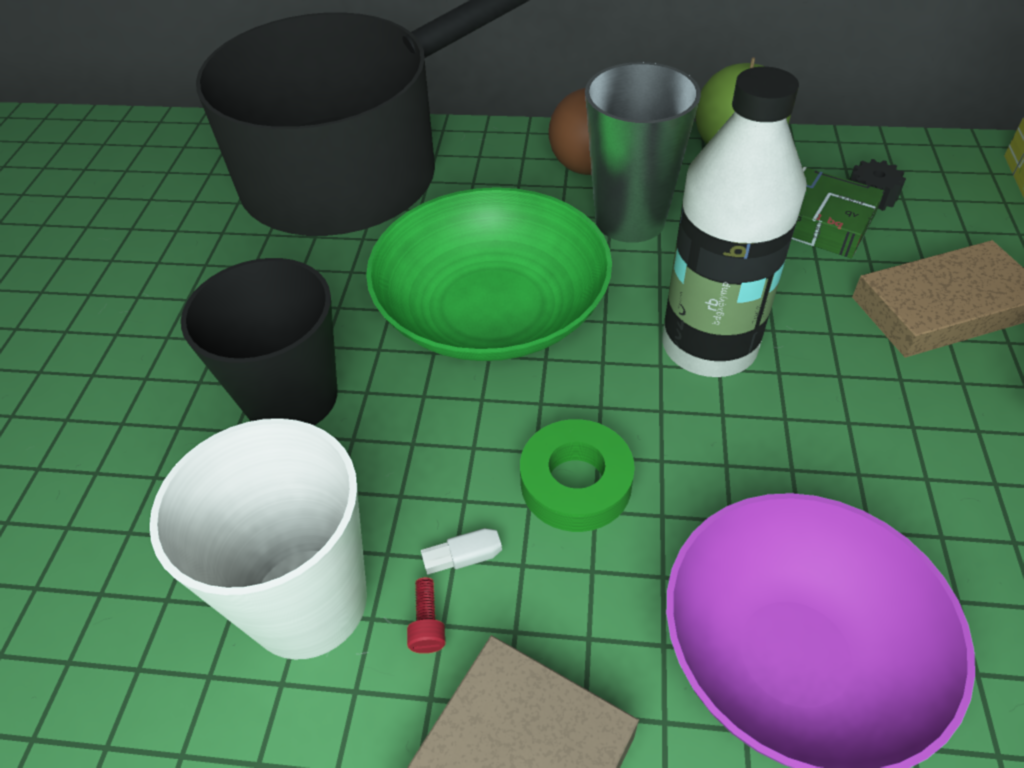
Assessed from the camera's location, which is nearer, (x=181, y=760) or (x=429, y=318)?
(x=181, y=760)

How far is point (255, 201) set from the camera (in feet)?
2.023

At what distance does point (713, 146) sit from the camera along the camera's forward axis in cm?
42.2

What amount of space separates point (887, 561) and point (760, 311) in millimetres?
158

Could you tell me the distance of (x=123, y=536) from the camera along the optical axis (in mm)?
457

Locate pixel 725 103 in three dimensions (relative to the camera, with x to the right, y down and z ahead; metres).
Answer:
(0.165, -0.216, 0.621)

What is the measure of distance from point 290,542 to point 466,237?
0.864 ft

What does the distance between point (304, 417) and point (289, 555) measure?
89mm

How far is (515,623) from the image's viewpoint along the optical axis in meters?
0.415

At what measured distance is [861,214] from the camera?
58.0cm

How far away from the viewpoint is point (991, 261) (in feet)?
1.788

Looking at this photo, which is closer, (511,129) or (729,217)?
(729,217)

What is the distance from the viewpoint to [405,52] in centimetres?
64.7

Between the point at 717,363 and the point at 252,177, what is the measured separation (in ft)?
1.184

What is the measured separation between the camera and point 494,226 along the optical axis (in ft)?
1.941

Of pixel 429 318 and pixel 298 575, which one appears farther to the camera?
pixel 429 318

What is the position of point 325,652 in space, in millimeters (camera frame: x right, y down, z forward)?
(-95, 136, 408)
